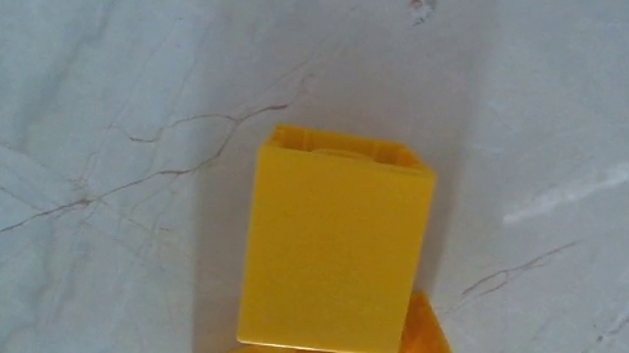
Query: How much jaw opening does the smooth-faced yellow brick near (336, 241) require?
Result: 3.1 cm
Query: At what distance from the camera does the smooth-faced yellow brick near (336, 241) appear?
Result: 9.1 cm
